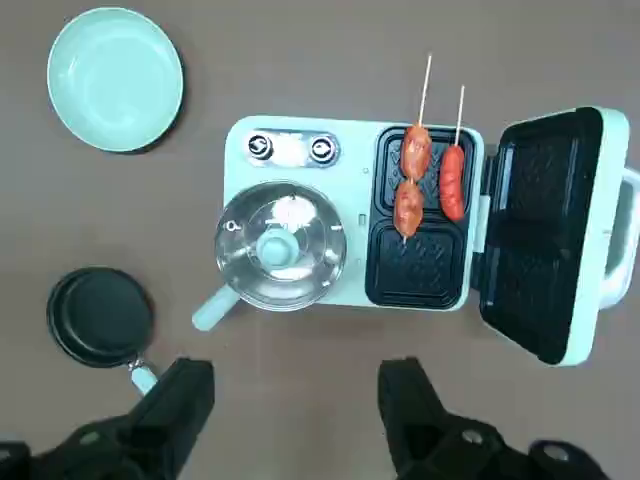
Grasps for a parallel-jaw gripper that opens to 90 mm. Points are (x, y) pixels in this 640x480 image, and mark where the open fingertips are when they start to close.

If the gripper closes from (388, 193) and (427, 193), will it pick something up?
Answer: Yes

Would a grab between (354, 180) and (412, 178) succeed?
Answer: No

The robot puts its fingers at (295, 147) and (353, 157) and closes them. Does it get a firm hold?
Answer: Yes

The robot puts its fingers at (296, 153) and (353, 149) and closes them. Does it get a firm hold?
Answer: Yes

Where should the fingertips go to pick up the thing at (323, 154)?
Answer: [[296, 140], [352, 159]]

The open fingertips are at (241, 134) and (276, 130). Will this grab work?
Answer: No

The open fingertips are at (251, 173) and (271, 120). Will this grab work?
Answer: No

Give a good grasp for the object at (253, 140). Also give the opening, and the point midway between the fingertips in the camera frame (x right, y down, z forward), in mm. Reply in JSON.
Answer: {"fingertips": [[237, 152], [285, 145]], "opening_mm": 67, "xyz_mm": [-85, -130, 530]}

